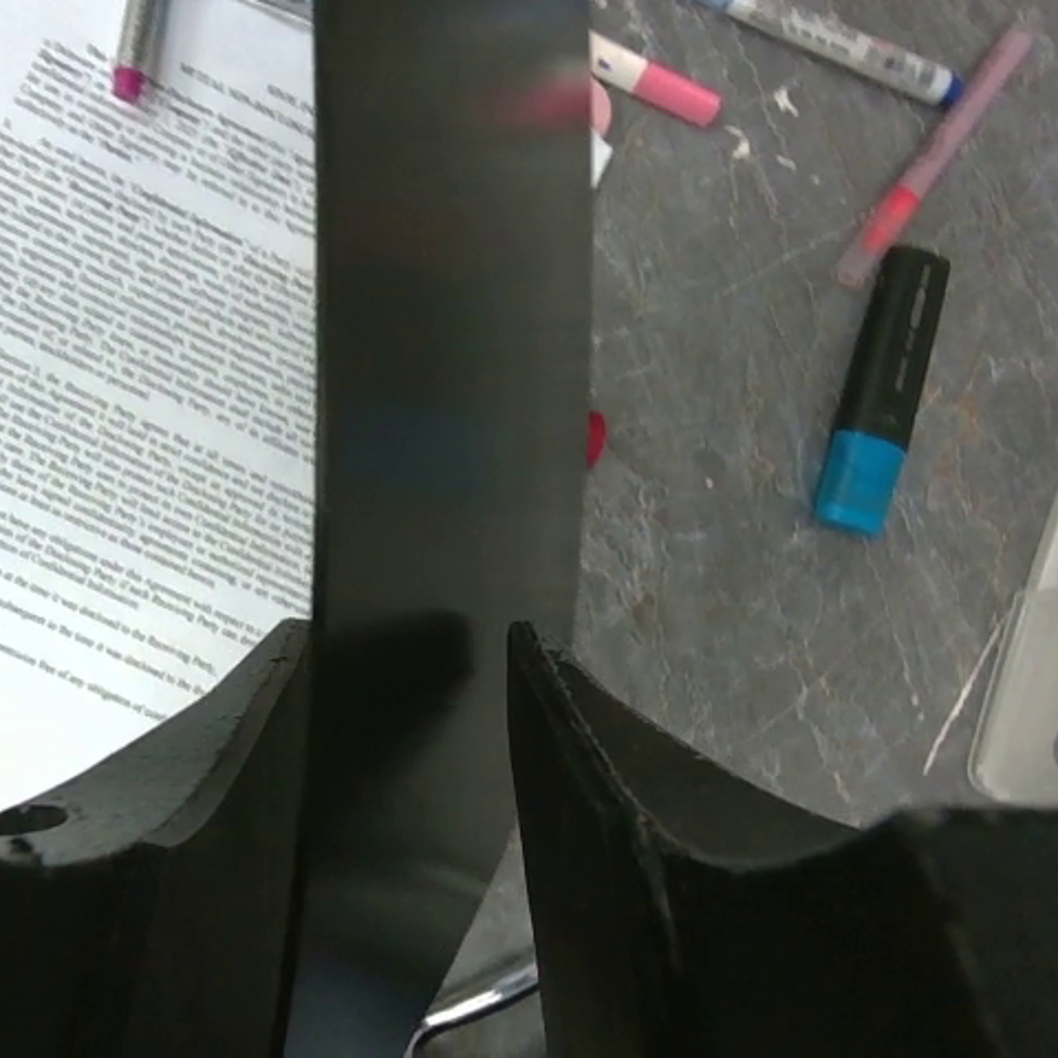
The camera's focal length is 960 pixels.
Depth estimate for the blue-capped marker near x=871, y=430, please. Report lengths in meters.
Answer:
I'd estimate 0.336 m.
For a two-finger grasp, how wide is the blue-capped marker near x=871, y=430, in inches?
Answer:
That'd be about 1.0 in.
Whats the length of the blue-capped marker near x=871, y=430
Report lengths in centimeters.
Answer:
Roughly 10.5 cm at its longest.
